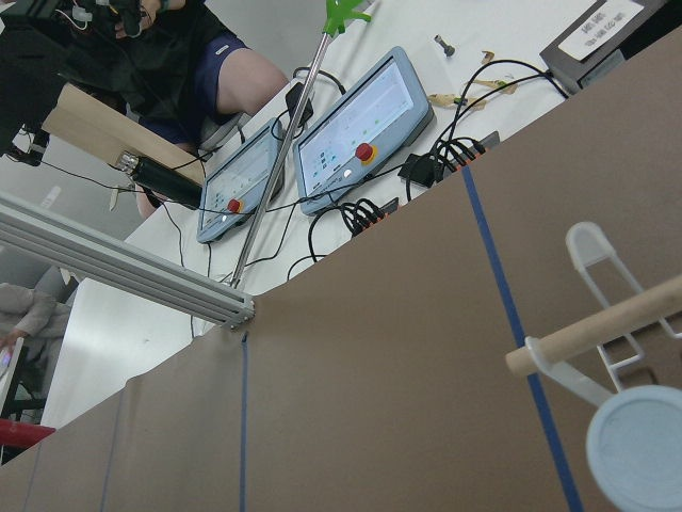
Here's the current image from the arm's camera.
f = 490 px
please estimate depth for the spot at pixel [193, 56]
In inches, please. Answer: about 57.6 in
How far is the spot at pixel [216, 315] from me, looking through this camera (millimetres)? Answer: about 724 mm
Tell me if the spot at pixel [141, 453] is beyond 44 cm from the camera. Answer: yes
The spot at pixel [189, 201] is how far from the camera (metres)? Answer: about 1.319 m
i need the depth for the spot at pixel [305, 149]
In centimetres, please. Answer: about 99.4 cm
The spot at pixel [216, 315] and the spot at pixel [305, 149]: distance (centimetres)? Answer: about 41.9 cm
